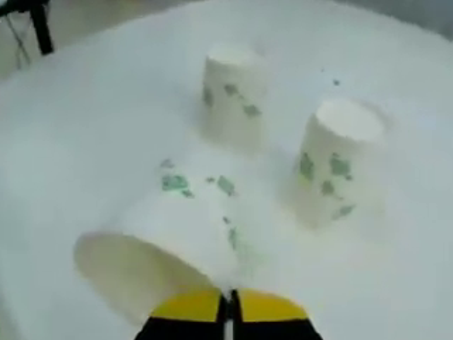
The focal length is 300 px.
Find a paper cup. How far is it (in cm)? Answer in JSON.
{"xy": [233, 95], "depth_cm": 24.6}
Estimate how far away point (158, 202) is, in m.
0.116
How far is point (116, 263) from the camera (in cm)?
11.0
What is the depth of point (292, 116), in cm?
32.4
